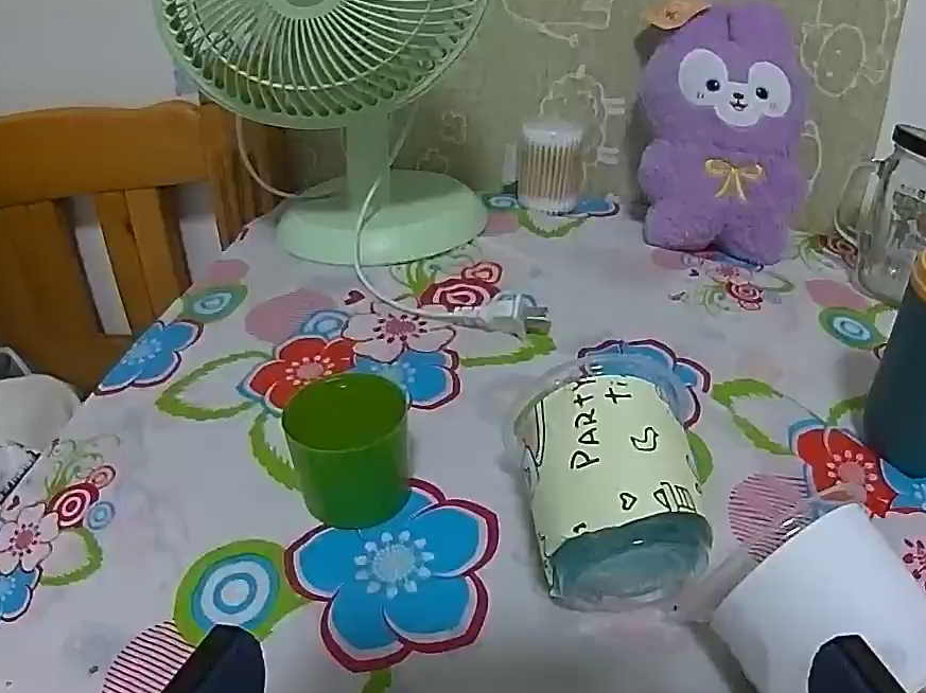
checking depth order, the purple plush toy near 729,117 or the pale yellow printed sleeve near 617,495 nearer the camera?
the pale yellow printed sleeve
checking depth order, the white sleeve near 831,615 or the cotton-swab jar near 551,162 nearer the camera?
the white sleeve
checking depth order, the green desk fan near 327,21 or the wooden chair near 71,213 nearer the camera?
the green desk fan
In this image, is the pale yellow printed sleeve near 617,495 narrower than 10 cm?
yes
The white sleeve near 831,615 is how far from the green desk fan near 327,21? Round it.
about 39 cm
